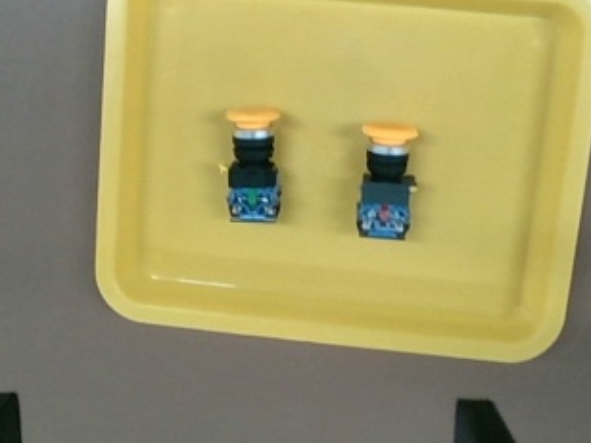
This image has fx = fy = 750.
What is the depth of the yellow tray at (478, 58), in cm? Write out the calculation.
Real size ≈ 33.0 cm
Edges: (102, 133), (584, 175)
Size in pixels = sqrt((584 - 102)^2 + (175 - 133)^2) = 484 px
Distance from the camera = focal length * real size / size in pixels = 750 * 33.0 / 484 = 51.1 cm
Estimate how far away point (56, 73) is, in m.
0.54
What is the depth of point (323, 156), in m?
0.54
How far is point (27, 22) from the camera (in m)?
0.54
